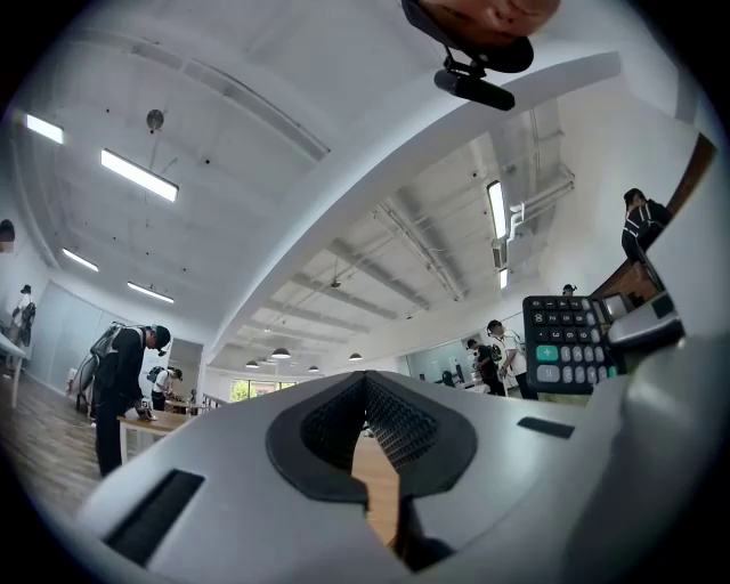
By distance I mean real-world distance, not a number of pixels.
**Distance from the spot at column 402, row 293 to the spot at column 423, row 273? Round it.**
~86 cm

**How far away from the viewer does the spot at column 423, row 273 sit? Round it.**
~436 cm

**Taking 80 cm as the threshold, is the spot at column 307, row 167 beyond it from the camera?**
yes

**how much further back is the spot at column 402, row 293 compared to the spot at column 508, row 195
Round it.**
~276 cm

**Of the spot at column 504, row 266 and the spot at column 399, row 164, which sits deeper in the scene?**
the spot at column 504, row 266

**Need depth of the spot at column 221, row 252 from the camera. Round it.**
~284 cm

